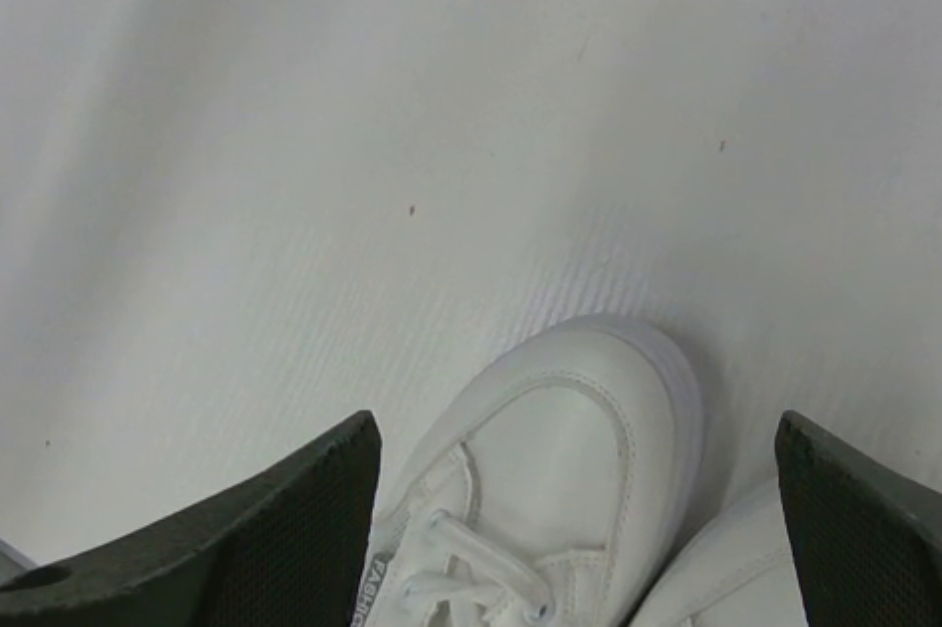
Estimate depth: the white sneaker located at (528,524). Measure in inches.
~8.6 inches
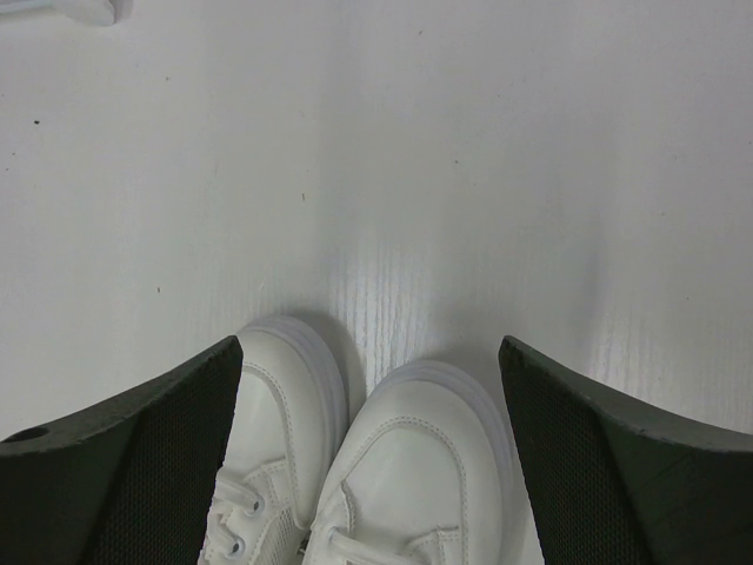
Estimate depth: the white sneaker located at (417,487). Measure in inches.
~7.6 inches
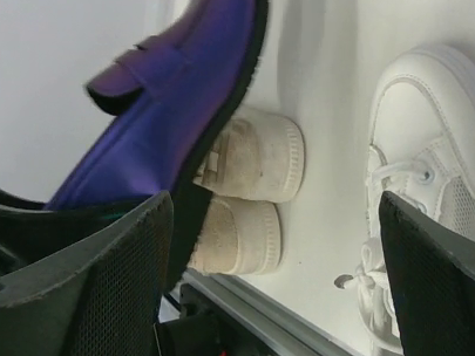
Estimate depth: the glossy purple shoe located at (174,88). Measure in inches.
~12.2 inches
